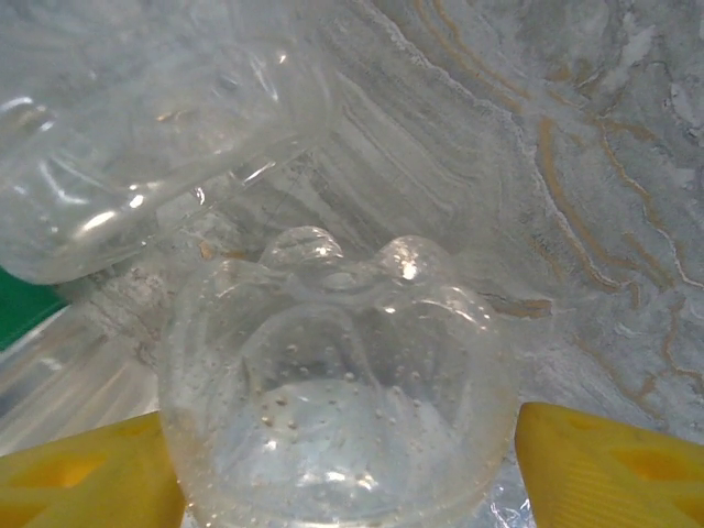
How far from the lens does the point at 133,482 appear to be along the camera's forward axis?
0.226 feet

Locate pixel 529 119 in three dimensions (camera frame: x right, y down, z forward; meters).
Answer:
(0.044, -0.036, 0.107)

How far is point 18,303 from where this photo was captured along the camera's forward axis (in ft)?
0.357

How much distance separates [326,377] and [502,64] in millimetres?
85

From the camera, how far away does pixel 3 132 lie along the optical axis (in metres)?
0.102

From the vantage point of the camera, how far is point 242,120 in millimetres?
104

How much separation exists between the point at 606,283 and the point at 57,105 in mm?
149

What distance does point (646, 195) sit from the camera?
11.3 centimetres

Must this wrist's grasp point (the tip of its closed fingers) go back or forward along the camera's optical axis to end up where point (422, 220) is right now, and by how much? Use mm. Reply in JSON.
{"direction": "forward", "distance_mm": 19}

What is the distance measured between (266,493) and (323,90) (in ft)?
0.282

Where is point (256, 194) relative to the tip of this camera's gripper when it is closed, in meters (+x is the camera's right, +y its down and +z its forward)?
(-0.025, -0.053, 0.015)

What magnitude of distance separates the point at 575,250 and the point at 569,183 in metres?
0.019

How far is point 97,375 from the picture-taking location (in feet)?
0.391

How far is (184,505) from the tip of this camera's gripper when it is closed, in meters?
0.039

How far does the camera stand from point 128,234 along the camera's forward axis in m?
0.109

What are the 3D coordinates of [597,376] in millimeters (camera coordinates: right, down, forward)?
(73, 34, 127)

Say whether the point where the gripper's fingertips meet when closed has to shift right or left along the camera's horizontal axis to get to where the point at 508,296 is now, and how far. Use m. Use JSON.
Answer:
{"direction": "right", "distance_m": 0.042}

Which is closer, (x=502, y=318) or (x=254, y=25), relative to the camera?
(x=254, y=25)

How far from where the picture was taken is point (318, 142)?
0.348 feet

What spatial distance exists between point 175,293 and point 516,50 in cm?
10.5

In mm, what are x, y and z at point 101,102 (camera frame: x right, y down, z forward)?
(-60, -38, 101)

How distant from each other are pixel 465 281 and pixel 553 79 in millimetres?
55

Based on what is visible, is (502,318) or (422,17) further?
(502,318)

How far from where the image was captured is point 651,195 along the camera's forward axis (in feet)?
0.372
